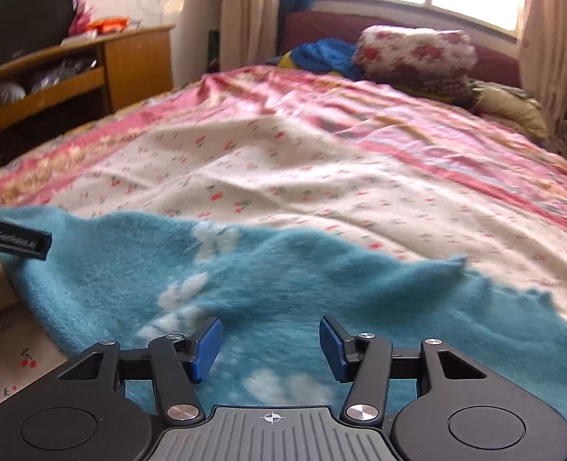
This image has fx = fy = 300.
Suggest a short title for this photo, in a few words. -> Blue blanket on a bed
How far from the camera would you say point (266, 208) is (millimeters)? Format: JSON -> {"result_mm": 294}
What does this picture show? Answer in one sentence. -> A black gripper with blue-padded fingers is in front of a bed with a rumpled blue and white blanket on patterned bedding, with a wooden cabinet and a window in the background.
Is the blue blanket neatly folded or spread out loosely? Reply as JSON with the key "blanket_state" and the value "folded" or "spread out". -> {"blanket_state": "spread out"}
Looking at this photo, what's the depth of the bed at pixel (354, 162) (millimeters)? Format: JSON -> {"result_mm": 391}
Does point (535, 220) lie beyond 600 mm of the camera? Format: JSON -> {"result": false}
